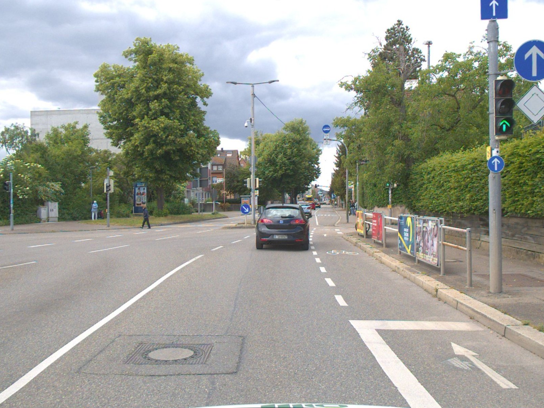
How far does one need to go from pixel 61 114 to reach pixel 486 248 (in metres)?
60.8

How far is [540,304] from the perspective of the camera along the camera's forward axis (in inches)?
299

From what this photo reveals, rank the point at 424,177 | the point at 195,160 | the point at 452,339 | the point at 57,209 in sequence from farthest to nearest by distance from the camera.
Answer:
the point at 195,160
the point at 57,209
the point at 424,177
the point at 452,339

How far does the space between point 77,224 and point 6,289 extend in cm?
2935

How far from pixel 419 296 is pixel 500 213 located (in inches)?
266

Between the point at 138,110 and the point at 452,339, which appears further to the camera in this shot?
the point at 138,110

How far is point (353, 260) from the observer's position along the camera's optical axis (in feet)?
47.8

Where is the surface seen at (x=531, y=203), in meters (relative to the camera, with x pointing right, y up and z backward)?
(5.68, 0.00, -11.97)

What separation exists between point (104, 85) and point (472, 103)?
1419 inches

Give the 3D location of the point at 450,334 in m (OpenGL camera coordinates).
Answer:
(2.15, -1.50, -6.60)

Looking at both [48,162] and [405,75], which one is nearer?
[405,75]

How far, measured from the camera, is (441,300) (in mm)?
8938

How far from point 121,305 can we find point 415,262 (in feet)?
24.6

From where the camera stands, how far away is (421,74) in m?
21.5

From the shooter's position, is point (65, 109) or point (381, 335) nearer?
point (381, 335)

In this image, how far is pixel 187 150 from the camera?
45.3 m

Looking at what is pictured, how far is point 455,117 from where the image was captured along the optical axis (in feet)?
69.3

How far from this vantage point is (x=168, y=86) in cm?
4538

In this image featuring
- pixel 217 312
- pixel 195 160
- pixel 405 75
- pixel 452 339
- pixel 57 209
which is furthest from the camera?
pixel 195 160

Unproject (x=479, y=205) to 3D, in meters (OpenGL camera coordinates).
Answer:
(5.71, -0.04, -15.09)

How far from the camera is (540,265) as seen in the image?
1183 centimetres

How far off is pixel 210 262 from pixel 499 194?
7434 mm

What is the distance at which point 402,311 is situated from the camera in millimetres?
7841
